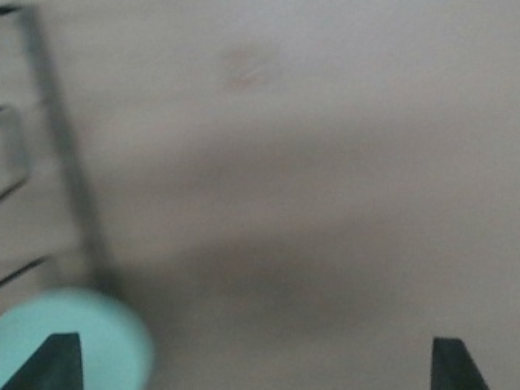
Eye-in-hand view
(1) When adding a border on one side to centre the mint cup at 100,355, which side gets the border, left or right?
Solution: left
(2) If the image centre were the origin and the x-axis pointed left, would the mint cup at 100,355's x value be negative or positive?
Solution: positive
